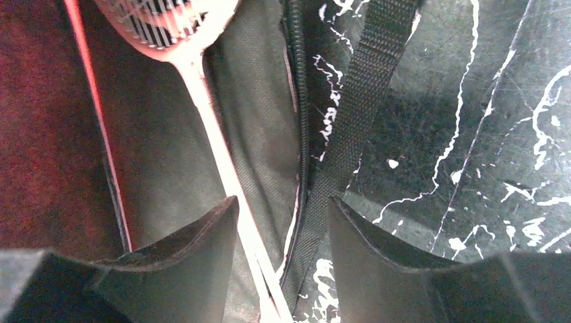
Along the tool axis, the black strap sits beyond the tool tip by 3.1 cm.
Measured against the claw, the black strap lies right.
